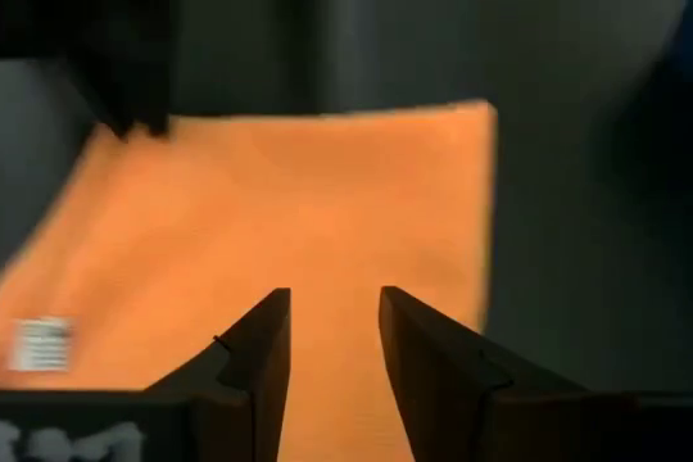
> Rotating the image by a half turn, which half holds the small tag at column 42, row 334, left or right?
right
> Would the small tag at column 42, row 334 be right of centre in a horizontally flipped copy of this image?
yes
